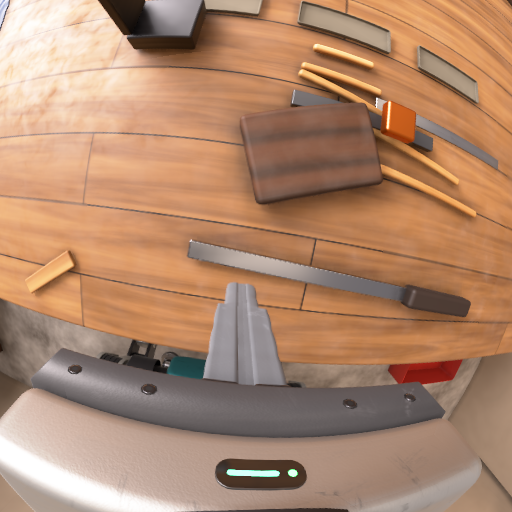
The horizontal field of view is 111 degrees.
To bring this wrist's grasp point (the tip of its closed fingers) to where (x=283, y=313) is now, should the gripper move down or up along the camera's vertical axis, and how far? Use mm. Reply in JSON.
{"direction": "down", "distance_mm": 54}

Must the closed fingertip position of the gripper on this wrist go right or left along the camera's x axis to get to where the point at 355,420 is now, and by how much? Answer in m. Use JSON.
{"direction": "right", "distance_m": 0.041}

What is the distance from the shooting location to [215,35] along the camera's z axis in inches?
11.56

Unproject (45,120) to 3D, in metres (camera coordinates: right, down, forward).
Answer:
(-0.349, -0.225, 0.297)

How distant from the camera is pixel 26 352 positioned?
3.845 ft

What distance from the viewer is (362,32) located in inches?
11.69

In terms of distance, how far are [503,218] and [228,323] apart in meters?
0.61

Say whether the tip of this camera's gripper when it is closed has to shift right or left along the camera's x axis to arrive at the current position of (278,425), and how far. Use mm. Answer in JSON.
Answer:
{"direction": "right", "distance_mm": 19}

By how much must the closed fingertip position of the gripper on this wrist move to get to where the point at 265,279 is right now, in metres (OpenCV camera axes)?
(0.026, 0.001, 0.170)

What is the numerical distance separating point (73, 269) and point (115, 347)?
41.39 inches

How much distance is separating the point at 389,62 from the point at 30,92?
623 millimetres

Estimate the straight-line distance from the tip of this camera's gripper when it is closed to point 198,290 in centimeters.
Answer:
18.2

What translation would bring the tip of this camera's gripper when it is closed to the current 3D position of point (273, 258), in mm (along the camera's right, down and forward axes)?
(37, -29, 151)

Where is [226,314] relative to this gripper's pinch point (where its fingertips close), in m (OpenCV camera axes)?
(-0.003, 0.000, -0.063)

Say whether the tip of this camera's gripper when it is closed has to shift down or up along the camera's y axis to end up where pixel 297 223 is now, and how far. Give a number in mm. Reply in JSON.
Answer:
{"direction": "up", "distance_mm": 78}

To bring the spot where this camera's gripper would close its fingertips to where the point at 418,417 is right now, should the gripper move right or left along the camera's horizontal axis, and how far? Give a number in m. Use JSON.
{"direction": "right", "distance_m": 0.063}

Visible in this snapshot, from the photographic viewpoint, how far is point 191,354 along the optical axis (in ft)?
4.00

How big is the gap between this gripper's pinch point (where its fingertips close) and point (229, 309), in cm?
5.6

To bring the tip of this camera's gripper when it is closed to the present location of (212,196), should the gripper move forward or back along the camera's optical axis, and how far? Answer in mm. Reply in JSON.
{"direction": "forward", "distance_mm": 141}

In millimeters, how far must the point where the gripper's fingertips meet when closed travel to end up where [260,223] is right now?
173
